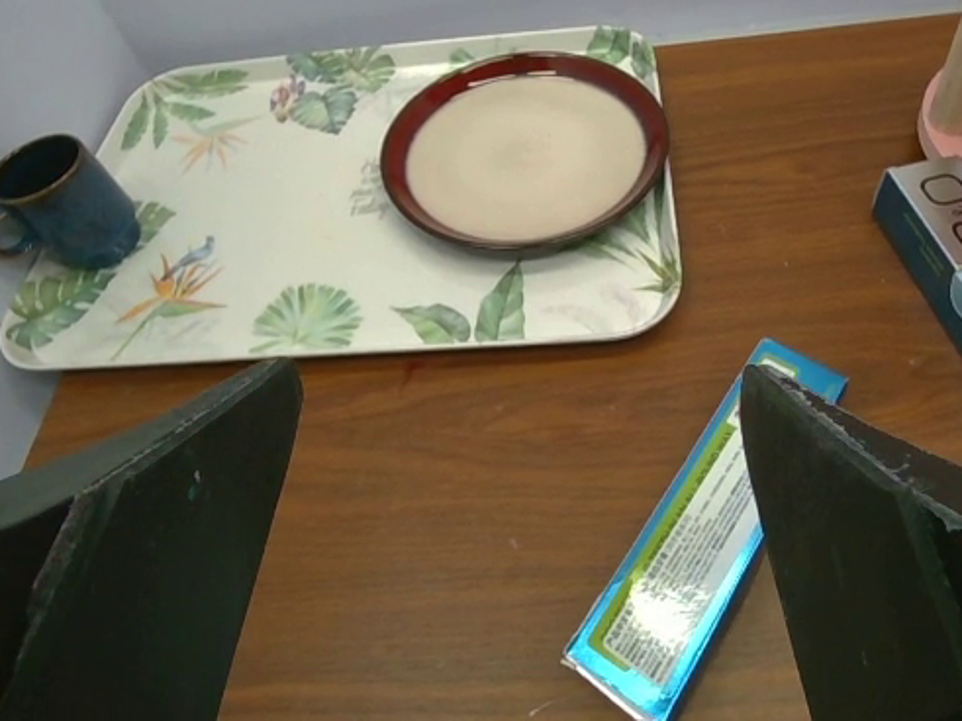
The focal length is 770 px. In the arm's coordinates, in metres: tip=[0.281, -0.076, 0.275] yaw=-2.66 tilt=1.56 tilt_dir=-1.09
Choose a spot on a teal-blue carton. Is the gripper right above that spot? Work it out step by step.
Teal-blue carton: pixel (645, 637)
Where the gripper would land: (599, 664)
Gap right in the image ~ 0.020 m
Gap up in the image ~ 0.010 m
Image right, in the arm's axes = (cos(yaw), sin(yaw)) = (cos(-2.66), sin(-2.66)) = (-0.886, -0.463)
Image up, in the arm's axes = (-sin(yaw), cos(yaw)) = (0.463, -0.886)
Move = gap right * image right + gap up * image up = 0.020 * (-0.886, -0.463) + 0.010 * (0.463, -0.886) = (-0.013, -0.018) m
Goal = tip + move = (0.281, -0.076) + (-0.013, -0.018) = (0.268, -0.094) m
Length of the move = sqrt((-0.013)**2 + (-0.018)**2) = 0.022 m
Lined up (within 0.02 m)? 0.022 >= 0.02, so no
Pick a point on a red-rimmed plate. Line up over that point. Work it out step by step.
Red-rimmed plate: pixel (522, 151)
Where the gripper would land: (599, 664)
Gap right in the image ~ -0.042 m
Gap up in the image ~ 0.340 m
Image right, in the arm's axes = (cos(yaw), sin(yaw)) = (cos(-2.66), sin(-2.66)) = (-0.886, -0.463)
Image up, in the arm's axes = (-sin(yaw), cos(yaw)) = (0.463, -0.886)
Move = gap right * image right + gap up * image up = -0.042 * (-0.886, -0.463) + 0.340 * (0.463, -0.886) = (0.195, -0.282) m
Goal = tip + move = (0.281, -0.076) + (0.195, -0.282) = (0.476, -0.358) m
Length of the move = sqrt(0.195**2 + (-0.282)**2) = 0.343 m
Lined up already (within 0.02 m)? 0.343 >= 0.02, so no
